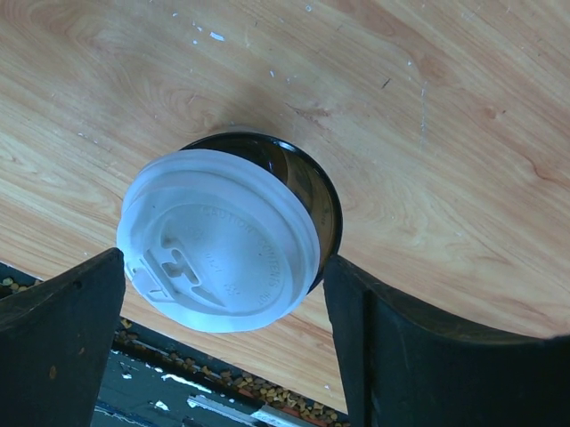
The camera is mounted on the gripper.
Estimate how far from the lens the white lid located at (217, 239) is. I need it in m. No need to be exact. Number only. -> 0.15
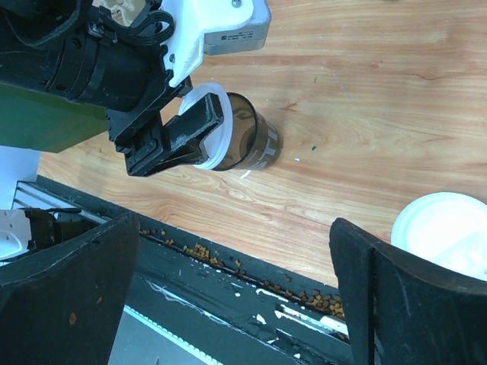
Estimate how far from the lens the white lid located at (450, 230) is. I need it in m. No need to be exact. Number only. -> 0.29
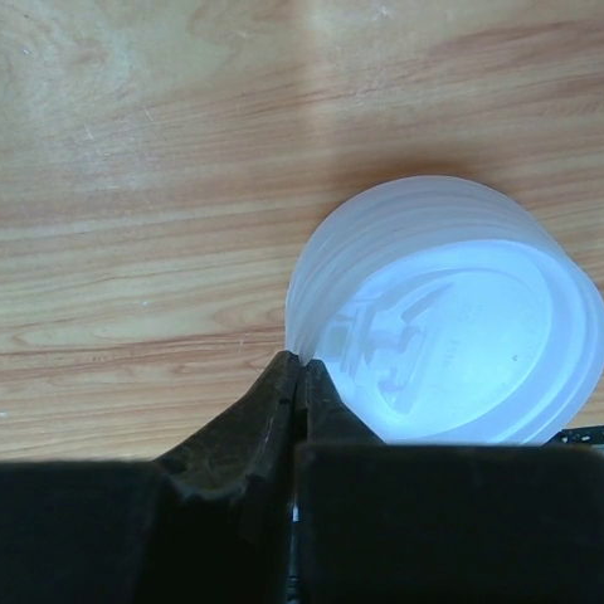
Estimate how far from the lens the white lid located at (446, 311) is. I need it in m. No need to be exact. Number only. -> 0.15
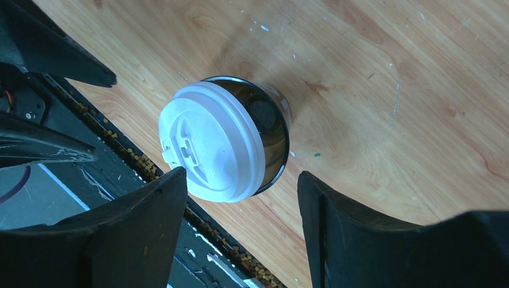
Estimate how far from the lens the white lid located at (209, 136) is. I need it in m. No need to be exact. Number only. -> 0.16
